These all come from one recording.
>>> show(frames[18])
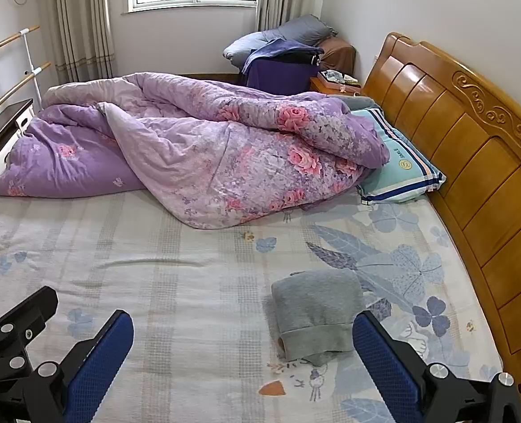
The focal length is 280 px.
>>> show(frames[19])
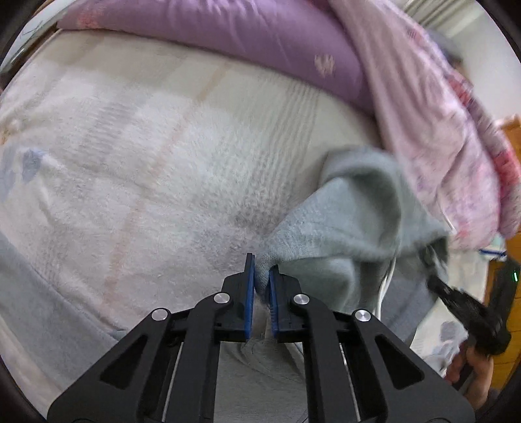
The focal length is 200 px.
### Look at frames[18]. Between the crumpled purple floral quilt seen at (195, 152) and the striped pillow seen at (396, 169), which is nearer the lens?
The crumpled purple floral quilt

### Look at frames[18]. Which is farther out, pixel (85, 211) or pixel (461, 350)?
Pixel (85, 211)

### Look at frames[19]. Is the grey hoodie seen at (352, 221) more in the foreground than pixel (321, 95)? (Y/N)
Y

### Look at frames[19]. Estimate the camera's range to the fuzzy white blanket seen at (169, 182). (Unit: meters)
Approximately 0.192 metres

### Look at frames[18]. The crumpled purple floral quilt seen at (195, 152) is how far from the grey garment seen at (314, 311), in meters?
Approximately 0.638 metres

